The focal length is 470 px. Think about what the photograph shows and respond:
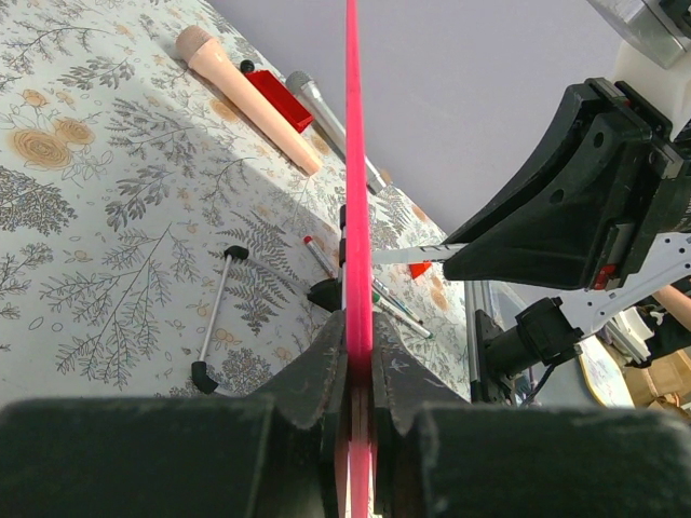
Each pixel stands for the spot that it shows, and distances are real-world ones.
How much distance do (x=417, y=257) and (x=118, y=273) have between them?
225mm

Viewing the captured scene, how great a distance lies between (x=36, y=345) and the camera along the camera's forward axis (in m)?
0.28

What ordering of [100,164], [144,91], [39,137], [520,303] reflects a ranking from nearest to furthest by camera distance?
[39,137] < [100,164] < [144,91] < [520,303]

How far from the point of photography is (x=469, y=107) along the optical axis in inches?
31.95

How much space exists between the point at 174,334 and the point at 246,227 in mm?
167

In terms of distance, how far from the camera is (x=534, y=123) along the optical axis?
80.8 cm

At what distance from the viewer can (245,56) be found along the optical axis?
739 millimetres

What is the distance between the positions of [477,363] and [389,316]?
0.18 metres

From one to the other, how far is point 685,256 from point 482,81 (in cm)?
44.9

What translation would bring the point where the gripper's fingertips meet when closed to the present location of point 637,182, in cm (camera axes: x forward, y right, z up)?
(6.6, 13.6, 5.7)

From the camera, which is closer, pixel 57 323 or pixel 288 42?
pixel 57 323

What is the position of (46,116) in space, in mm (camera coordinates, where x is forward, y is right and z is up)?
(394, -247, 118)

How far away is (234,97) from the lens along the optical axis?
23.70 inches

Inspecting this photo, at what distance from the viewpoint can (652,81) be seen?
8.05 inches

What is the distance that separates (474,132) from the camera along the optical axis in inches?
32.79

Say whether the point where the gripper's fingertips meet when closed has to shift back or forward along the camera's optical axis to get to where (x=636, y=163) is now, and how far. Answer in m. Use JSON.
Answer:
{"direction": "forward", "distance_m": 0.057}

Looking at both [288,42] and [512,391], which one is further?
[288,42]

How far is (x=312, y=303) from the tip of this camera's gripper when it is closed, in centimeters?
34.3

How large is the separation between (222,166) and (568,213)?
390 mm

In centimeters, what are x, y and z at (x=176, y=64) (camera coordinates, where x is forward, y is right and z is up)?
(58.3, -20.8, 24.1)

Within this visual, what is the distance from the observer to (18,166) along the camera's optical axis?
34.7 centimetres

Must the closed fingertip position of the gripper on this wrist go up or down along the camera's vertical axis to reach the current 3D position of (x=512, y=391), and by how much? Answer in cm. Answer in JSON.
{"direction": "down", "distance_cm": 17.6}

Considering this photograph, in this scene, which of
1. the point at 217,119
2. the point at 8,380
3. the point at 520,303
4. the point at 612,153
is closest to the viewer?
the point at 612,153

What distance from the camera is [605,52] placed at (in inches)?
28.83

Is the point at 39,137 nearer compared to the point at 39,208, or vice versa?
the point at 39,208

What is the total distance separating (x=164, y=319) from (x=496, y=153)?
27.09 inches

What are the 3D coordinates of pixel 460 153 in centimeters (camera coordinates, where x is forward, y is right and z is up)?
(85.8, 21.5, 19.6)
